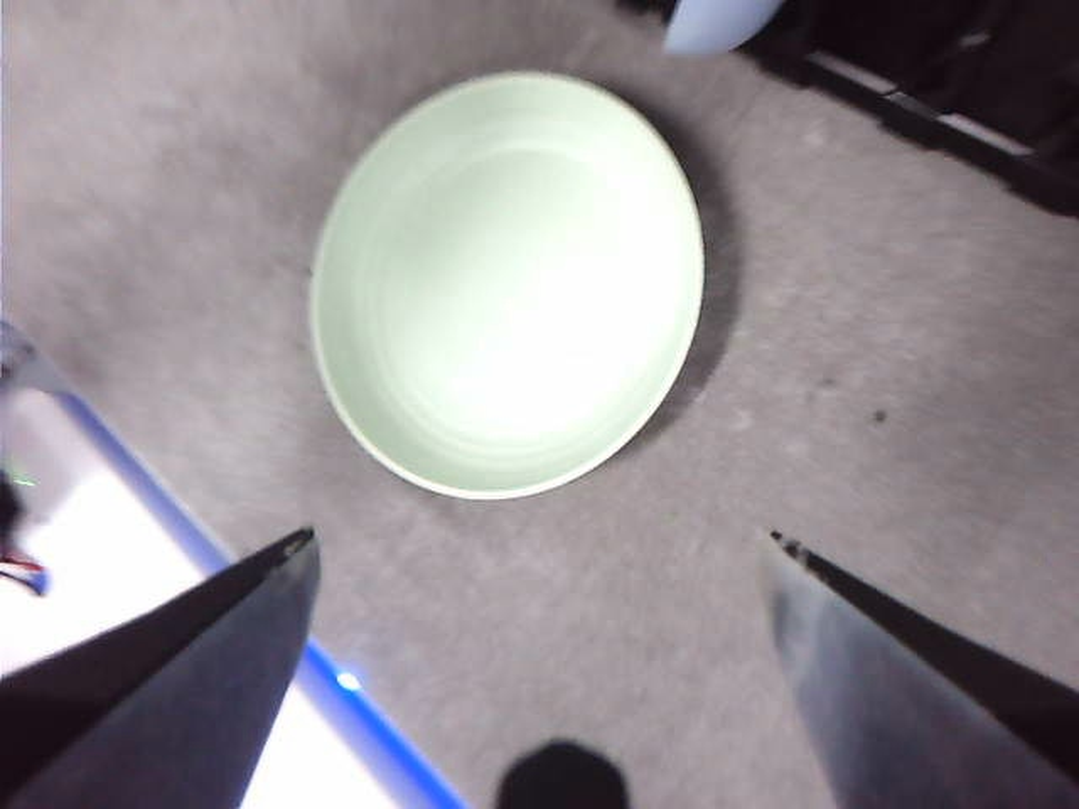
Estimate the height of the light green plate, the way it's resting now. I'd say 2.6cm.
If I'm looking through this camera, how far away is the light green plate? Close to 37.5cm.
